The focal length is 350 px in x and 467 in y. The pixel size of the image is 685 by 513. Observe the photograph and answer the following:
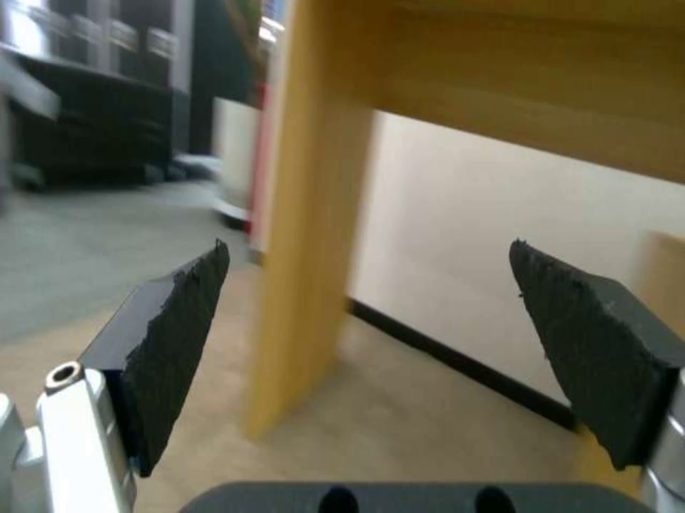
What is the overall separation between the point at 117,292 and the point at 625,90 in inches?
54.34

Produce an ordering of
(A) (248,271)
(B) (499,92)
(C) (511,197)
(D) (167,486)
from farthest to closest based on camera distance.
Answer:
1. (A) (248,271)
2. (C) (511,197)
3. (B) (499,92)
4. (D) (167,486)

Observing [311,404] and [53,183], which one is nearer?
[311,404]

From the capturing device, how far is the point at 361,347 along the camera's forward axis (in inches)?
44.76

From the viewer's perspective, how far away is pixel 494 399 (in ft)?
3.463

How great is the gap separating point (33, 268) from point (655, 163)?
5.454ft

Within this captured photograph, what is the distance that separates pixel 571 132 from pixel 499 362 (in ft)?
1.927

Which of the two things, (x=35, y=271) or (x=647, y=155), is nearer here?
(x=647, y=155)

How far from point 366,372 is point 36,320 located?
89.3 cm

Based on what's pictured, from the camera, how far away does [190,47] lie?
2.127 m

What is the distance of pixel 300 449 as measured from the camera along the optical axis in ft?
2.434

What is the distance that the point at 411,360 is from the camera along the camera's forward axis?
3.725 ft

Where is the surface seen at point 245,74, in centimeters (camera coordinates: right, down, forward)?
(-72.9, -101.3, 260.1)

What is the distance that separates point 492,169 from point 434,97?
333mm

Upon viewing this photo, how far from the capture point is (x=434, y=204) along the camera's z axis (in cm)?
114.2

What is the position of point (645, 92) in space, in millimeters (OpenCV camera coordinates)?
(568, -226, 644)

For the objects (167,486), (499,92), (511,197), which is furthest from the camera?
(511,197)

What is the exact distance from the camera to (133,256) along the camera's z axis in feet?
4.383

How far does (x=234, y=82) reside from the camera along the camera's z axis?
2520 mm

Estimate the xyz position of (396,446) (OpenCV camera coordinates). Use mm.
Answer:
(126, 338, 809)

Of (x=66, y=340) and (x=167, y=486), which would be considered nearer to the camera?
(x=167, y=486)

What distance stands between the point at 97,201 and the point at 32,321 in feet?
3.196

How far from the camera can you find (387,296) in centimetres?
124.9
